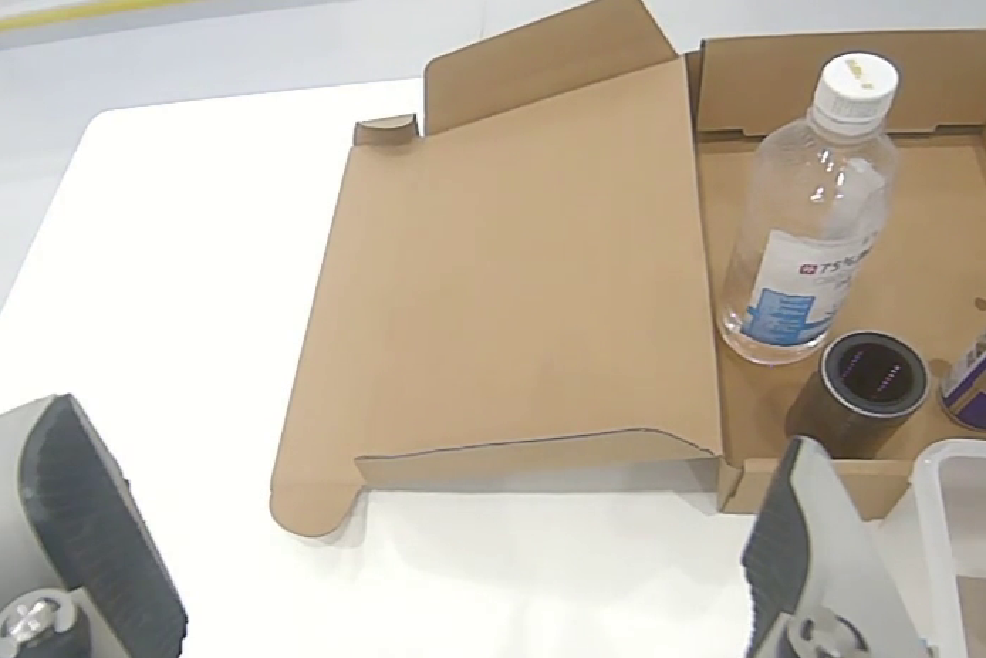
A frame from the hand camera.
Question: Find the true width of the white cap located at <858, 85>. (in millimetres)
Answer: 30 mm

